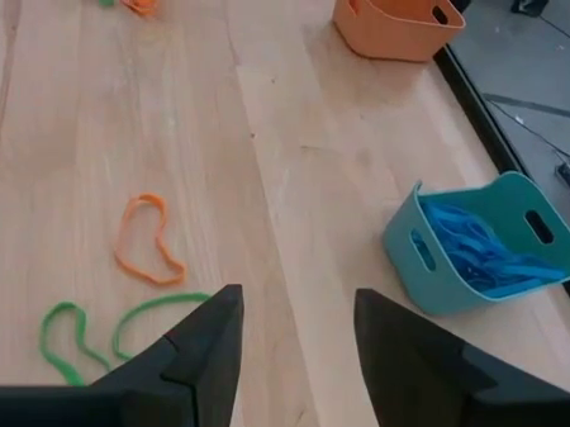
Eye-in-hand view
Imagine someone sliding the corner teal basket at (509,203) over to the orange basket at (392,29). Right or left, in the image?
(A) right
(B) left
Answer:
B
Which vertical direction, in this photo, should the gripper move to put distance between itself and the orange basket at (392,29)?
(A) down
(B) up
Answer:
A
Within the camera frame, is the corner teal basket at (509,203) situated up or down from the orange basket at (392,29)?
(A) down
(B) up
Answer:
A
